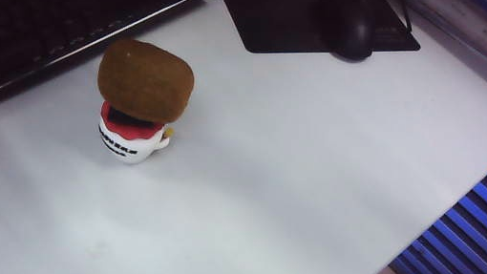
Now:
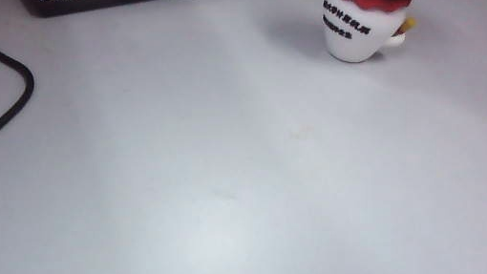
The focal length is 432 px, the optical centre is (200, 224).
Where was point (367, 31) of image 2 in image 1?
[134, 152]
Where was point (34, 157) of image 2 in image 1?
out of view
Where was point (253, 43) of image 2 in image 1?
[51, 160]
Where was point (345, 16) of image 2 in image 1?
[115, 144]
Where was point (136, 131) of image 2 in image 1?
out of view
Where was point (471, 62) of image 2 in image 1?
[225, 141]
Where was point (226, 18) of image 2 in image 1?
[24, 134]
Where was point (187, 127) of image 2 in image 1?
[4, 268]
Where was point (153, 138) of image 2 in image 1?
out of view
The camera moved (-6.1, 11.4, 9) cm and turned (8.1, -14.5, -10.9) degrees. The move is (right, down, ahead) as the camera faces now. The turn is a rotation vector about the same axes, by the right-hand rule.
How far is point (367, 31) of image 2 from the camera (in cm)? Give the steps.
Match in image 1: (134, 152)
Lens distortion: small
With the camera's turn undone = (134, 152) rotated by (-8.1, 14.5, 10.9) degrees = (252, 213)
Parallax in y = 213 − 31 = 182 px
Pixels from centre = 213 − 224 = -11 px
Depth = (focal length × move down − pixels from centre × move ahead) / parallax = (432 × 11.4 − (-11) × 9) / 182 = (4924.8 − (-99)) / 182 = 5023.8 / 182 = 27.6 cm
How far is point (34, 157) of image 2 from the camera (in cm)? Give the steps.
Match in image 1: out of view, so can't triangulate
Depth ≈ 22.3 cm
